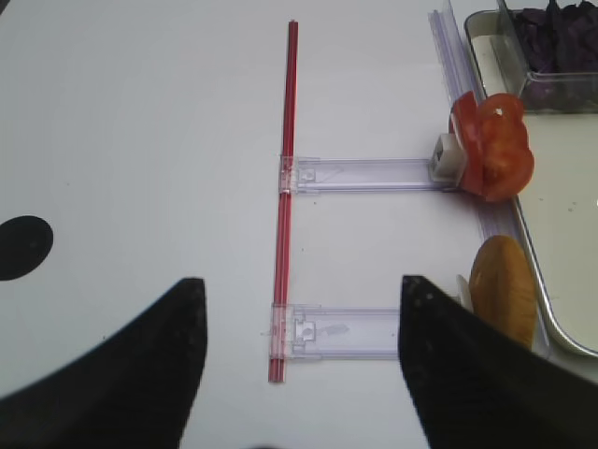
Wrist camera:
The camera is separated from the surface at column 512, row 396 by 66 mm.
Of the surface at column 476, row 244 and the surface at column 509, row 29, the camera is farther from the surface at column 509, row 29.
The Euclidean distance from the surface at column 32, row 27 to the surface at column 257, row 210 measures 372 mm.
The camera is separated from the surface at column 565, row 161 by 391 mm.
From where the picture was taken, the surface at column 32, row 27 is about 529 mm away.
Looking through the camera, the surface at column 348, row 266 is about 351 mm away.
The camera depth at the surface at column 257, row 210 is 382 mm.
Taking depth into account, the surface at column 476, row 244 and the surface at column 509, row 29 are 222 mm apart.
